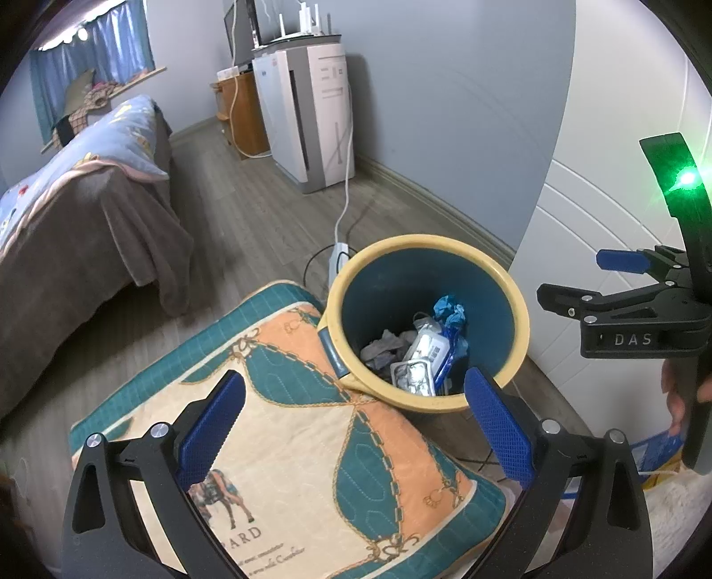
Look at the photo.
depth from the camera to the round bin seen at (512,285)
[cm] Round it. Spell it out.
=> Thirty-three centimetres
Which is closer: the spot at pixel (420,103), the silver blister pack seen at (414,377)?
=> The silver blister pack seen at (414,377)
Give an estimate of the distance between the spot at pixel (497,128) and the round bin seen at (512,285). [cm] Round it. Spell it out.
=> Forty-one centimetres
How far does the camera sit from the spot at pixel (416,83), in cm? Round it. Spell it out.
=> Fifty-nine centimetres
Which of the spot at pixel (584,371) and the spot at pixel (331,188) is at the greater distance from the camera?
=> The spot at pixel (331,188)
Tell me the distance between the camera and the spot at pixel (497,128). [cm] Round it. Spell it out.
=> Forty-eight centimetres
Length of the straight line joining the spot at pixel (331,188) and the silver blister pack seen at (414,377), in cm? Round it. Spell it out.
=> Eighty-two centimetres
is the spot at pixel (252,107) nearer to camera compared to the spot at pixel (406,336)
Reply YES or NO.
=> NO
